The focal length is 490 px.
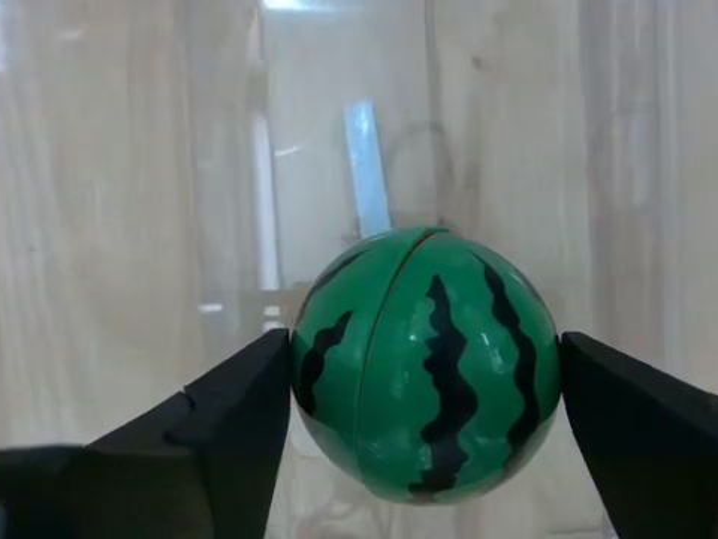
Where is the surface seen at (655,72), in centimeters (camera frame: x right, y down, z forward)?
(9.1, -6.0, 14.1)

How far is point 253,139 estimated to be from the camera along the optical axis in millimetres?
150

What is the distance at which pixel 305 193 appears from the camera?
150 mm

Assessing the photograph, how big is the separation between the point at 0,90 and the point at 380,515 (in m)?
0.176

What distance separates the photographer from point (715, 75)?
0.459 feet

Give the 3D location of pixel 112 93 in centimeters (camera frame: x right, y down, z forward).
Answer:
(-7.5, -5.4, 15.3)

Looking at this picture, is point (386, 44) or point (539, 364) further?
point (386, 44)

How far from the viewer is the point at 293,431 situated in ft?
0.500

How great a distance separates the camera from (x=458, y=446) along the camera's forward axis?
86 millimetres

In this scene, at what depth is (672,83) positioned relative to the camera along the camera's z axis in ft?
0.462

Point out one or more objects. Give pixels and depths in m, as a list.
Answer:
- striped ball (425, 360): 0.085 m

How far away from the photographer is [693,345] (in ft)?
0.472

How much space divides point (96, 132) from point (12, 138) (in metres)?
0.026

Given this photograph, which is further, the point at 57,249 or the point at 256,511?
the point at 57,249

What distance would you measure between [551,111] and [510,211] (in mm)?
33

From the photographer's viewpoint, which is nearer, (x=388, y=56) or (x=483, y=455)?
(x=483, y=455)

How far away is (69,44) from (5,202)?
0.172 feet

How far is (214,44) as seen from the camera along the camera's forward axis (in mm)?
150
